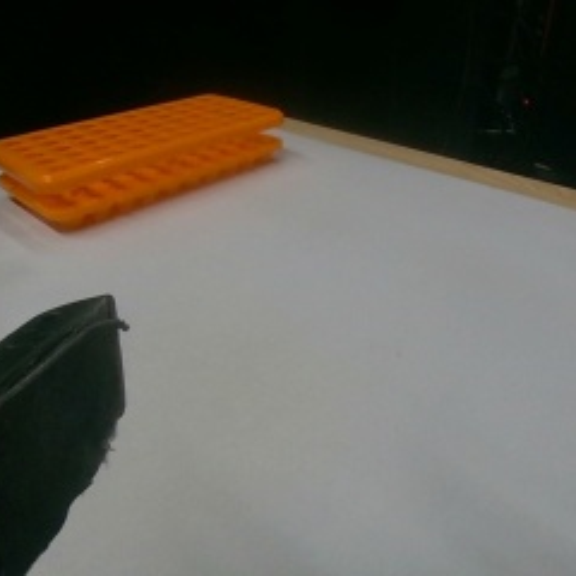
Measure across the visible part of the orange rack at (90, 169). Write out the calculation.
Real size: about 23.1 cm
Edges: (8, 190), (262, 134)
Apparent size = sqrt((262 - 8)^2 + (190 - 134)^2) = 260 px
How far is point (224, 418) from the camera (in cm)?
23.9
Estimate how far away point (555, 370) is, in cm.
26.4
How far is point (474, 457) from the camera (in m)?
0.219
